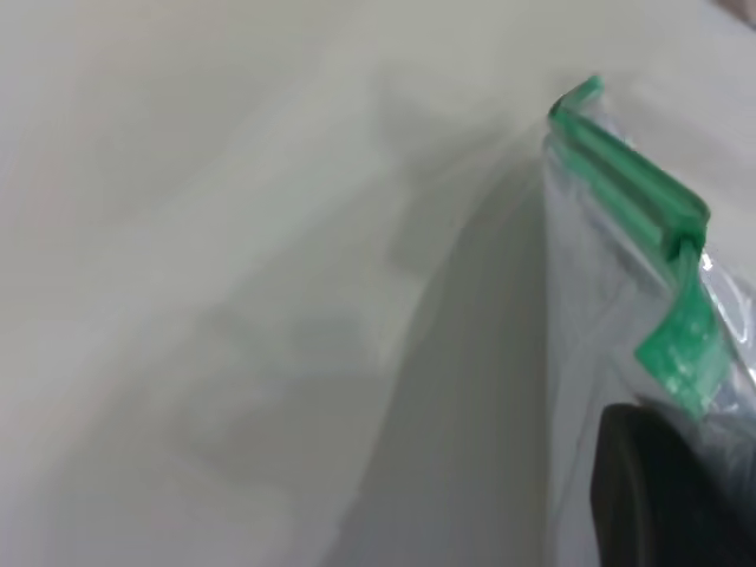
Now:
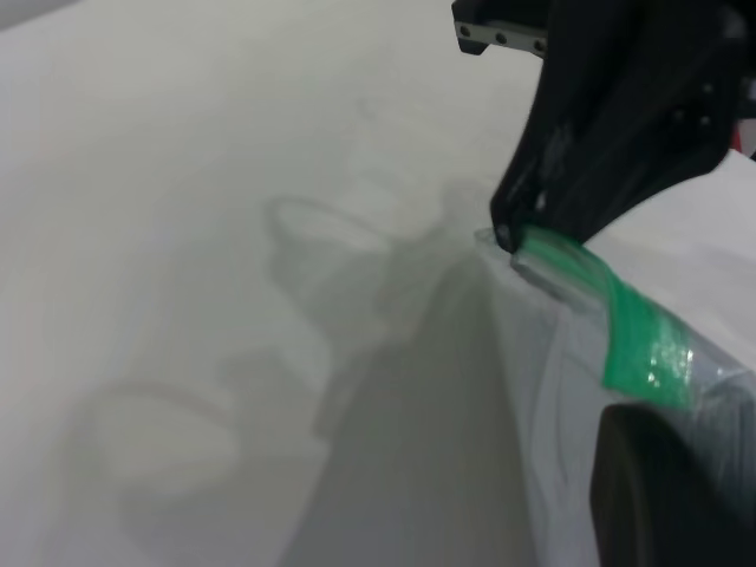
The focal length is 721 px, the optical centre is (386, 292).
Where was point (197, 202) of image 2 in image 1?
[251, 111]
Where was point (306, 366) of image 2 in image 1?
[362, 285]
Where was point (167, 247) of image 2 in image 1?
[220, 157]
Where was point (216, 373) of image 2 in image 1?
[271, 288]
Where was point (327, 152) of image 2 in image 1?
[386, 62]
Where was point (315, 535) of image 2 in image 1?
[371, 455]
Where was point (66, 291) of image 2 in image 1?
[119, 198]
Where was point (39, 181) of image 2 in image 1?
[89, 83]
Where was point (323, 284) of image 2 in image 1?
[380, 200]
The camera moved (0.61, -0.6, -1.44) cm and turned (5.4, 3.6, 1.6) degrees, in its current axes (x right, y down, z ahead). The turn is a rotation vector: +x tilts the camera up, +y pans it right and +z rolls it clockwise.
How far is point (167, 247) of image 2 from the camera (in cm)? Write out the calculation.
Same point in image 1: (220, 157)
Lens distortion: small
Corrected for the turn = (220, 157) rotated by (-5.4, -3.6, -1.6) degrees = (171, 230)
Shift in y = 230 - 247 = -17 px
Pixels from centre = 230 - 292 = -62 px
Depth = (focal length * move down - pixels from centre * move ahead) / shift = (721 * (-0.6) - (-62) * (-1.44)) / (-17) = (-432.6 - 89.28) / (-17) = -521.88 / (-17) = 30.7 cm
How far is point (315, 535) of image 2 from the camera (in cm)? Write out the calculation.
Same point in image 1: (371, 455)
Lens distortion: small
Corrected for the turn = (371, 455) rotated by (-5.4, -3.6, -1.6) degrees = (330, 530)
Shift in x = 330 - 315 = 15 px
Pixels from centre = 330 - 386 = -56 px
Depth = (focal length * move right - pixels from centre * move ahead) / shift = (721 * 0.61 - (-56) * (-1.44)) / 15 = (439.81 - 80.64) / 15 = 359.17 / 15 = 23.9 cm
